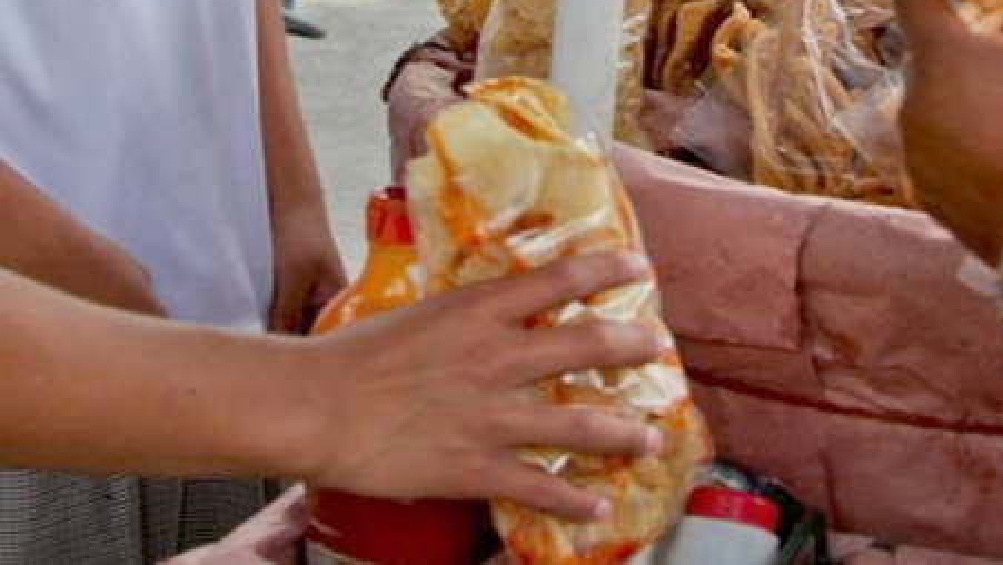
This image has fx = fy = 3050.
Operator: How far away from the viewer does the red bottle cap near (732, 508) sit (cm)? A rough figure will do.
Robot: 141 centimeters
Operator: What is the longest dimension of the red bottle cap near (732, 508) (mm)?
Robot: 42 millimeters
